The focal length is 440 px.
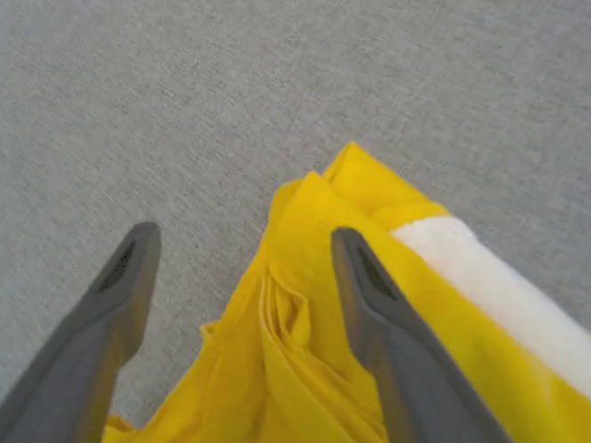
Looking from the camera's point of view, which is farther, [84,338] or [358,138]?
[358,138]

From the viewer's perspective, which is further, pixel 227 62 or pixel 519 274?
pixel 227 62

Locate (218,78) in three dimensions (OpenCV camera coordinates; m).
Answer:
(-0.033, -0.063, 0.189)

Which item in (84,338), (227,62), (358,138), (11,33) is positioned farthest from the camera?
(11,33)

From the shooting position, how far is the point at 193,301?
16.5cm

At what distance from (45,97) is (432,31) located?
18.8 centimetres

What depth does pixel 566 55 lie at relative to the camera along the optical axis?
0.165 metres

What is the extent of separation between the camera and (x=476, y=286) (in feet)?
0.427

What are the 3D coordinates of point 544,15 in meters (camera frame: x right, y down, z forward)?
(0.092, -0.077, 0.171)

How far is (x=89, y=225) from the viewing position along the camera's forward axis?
18.5cm

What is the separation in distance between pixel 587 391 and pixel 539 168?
68mm

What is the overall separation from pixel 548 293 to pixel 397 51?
10.1 cm

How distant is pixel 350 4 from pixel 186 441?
0.177 meters

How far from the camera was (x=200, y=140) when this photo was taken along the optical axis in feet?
0.597

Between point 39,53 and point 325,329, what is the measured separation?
0.216 metres

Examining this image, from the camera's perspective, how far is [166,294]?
168mm

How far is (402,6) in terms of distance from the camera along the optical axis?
7.19 inches

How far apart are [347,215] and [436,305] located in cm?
3.4

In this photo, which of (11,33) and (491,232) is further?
(11,33)

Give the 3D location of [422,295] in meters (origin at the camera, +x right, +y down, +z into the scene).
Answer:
(0.034, 0.020, 0.128)

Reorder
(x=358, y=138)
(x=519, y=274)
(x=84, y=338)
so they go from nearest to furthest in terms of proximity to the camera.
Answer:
(x=84, y=338), (x=519, y=274), (x=358, y=138)

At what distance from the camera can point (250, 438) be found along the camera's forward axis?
0.436ft

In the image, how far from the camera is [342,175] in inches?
5.86
